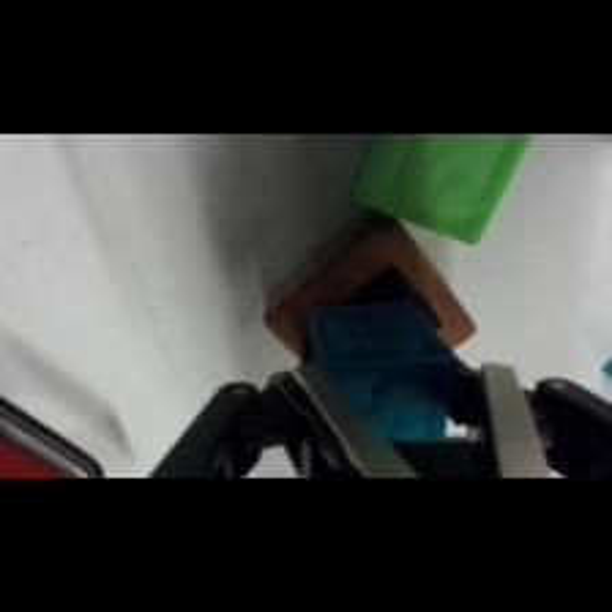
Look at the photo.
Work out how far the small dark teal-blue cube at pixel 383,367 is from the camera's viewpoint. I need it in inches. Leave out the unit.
4.8
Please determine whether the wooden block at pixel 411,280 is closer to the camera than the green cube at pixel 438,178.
no
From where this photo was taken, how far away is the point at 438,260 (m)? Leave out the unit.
0.210
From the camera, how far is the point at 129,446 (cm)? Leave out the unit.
24.6
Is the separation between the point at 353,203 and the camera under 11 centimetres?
no
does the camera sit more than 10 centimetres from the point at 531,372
yes
